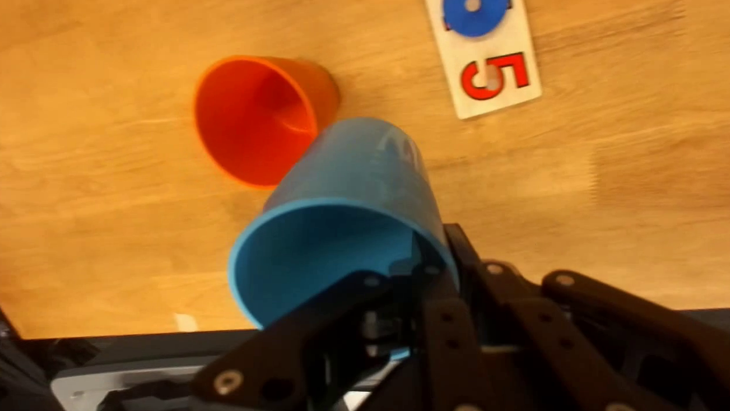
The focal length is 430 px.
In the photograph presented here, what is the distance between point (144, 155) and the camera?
381 mm

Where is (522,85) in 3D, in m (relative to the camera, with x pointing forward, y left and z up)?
(0.276, -0.101, 0.077)

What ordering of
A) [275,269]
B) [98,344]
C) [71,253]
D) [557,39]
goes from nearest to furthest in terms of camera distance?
[275,269] → [557,39] → [71,253] → [98,344]

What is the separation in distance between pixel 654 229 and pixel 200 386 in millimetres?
327

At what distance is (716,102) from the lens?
0.263 metres

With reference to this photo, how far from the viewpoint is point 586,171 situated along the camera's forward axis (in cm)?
29.8

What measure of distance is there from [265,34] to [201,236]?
19.8 centimetres

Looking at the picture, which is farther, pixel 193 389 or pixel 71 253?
pixel 71 253

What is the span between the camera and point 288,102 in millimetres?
325

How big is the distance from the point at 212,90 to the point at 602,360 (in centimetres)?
24.9

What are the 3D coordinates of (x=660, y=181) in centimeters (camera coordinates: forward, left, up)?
(29.0, -20.1, 1.6)

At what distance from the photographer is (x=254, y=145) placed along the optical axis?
30.2 centimetres

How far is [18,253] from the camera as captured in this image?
18.57 inches

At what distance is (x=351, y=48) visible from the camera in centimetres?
30.0

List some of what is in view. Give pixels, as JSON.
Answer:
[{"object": "blue cup", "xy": [360, 164]}]

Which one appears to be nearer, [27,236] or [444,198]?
[444,198]

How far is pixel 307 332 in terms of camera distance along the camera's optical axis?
9.7 cm
